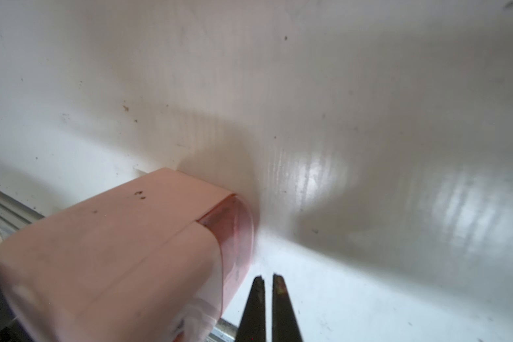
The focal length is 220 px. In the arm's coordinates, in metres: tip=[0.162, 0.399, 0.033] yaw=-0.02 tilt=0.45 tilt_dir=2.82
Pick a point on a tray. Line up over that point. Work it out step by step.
Tray: pixel (232, 225)
Where the gripper would land: (288, 254)
Gap right in the image ≈ -0.022 m
Gap up in the image ≈ 0.022 m
Image right, in the arm's axes = (cos(yaw), sin(yaw)) = (cos(-0.02), sin(-0.02)) = (1.000, -0.020)
Image up, in the arm's axes = (-sin(yaw), cos(yaw)) = (0.020, 1.000)
Move = gap right · image right + gap up · image up = -0.022 · (1.000, -0.020) + 0.022 · (0.020, 1.000) = (-0.022, 0.022) m
Target = tip + move = (0.162, 0.399) + (-0.022, 0.022) = (0.140, 0.421) m
Distance to move = √((-0.022)² + 0.022²) = 0.031 m
Lined up before the move (within 0.02 m)? 0.031 ≥ 0.02, so no
